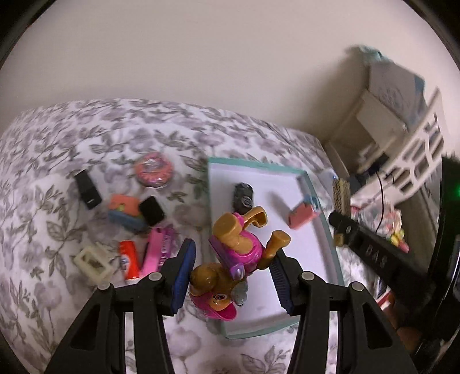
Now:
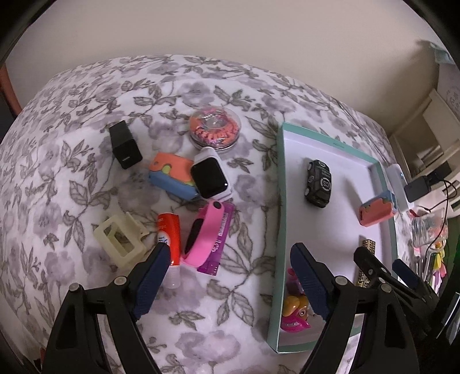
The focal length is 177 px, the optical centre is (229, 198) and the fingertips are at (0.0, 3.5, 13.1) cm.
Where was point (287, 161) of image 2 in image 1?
[215, 188]
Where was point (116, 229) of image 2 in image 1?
[89, 257]
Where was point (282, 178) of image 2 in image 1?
[209, 204]
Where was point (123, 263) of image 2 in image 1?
[99, 281]
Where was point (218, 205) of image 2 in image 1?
[159, 230]
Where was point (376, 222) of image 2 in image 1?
[302, 224]
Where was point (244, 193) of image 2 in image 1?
[181, 219]
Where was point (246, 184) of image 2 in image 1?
[182, 212]
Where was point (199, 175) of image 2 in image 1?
[144, 210]
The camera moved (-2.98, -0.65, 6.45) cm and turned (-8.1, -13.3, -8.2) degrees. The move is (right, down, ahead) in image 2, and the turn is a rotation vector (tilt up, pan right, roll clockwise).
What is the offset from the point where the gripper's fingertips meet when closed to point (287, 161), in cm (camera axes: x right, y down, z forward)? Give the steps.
In image 1: (215, 188)
Lens distortion: too large to triangulate
Depth ≈ 24.4 cm
Right of the camera ≈ 8.4 cm
Down from the camera ≈ -5.3 cm
Offset = (right, down, depth) − fingertips = (8.4, -5.3, 24.4) − (0.0, 3.5, 13.1) = (8.4, -8.8, 11.3) cm
Between the fingers? no
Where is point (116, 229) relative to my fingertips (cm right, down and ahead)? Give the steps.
In image 1: (89, 257)
Lens distortion: too large to triangulate
Depth ≈ 17.1 cm
Right of the camera ≈ -13.0 cm
Down from the camera ≈ 3.5 cm
Offset = (right, down, depth) − fingertips = (-13.0, 3.5, 17.1) − (0.0, 3.5, 13.1) = (-13.0, 0.0, 4.0) cm
Between the fingers? no
